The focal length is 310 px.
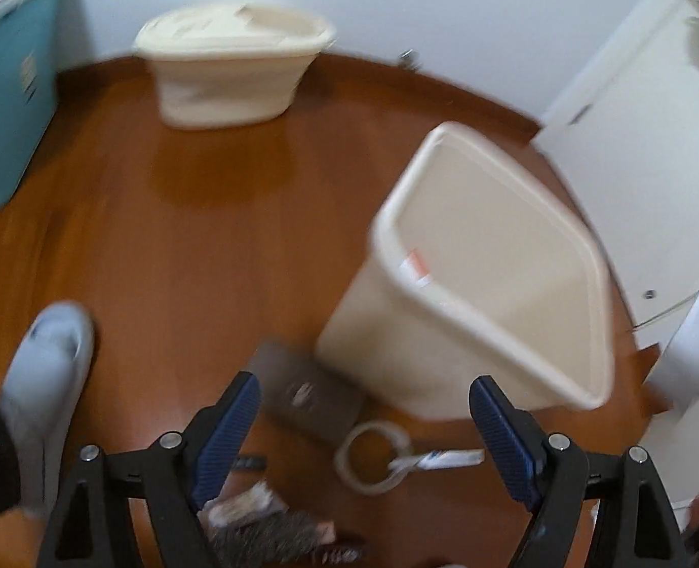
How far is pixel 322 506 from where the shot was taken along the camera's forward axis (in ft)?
0.86

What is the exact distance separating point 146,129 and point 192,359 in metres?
0.40

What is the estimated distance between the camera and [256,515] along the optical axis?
0.727 feet

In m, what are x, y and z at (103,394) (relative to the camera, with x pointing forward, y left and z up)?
(0.232, 0.260, -0.112)

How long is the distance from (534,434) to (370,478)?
280 mm

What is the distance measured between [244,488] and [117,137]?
0.55m

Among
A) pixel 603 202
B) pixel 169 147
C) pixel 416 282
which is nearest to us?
pixel 416 282

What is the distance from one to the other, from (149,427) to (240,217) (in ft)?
0.91

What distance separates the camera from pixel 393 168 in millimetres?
534

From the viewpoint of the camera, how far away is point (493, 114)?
35.96 inches

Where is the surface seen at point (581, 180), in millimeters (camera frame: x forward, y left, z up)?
(900, -887, 411)

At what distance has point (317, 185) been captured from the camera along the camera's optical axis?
0.45 metres

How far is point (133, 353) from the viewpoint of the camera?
26.5 centimetres

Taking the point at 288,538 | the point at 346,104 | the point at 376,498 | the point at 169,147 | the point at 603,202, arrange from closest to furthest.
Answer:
the point at 288,538, the point at 376,498, the point at 169,147, the point at 346,104, the point at 603,202

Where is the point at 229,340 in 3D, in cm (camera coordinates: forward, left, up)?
(31.0, 12.9, -5.9)

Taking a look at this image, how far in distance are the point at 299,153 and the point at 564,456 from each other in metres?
0.51

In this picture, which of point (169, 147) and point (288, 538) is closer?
point (288, 538)

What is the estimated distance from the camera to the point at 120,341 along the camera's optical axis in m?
0.26

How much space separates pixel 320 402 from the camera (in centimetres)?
30.9

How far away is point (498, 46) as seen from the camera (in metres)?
0.70

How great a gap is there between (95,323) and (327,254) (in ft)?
1.00

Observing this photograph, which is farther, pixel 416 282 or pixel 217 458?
pixel 416 282
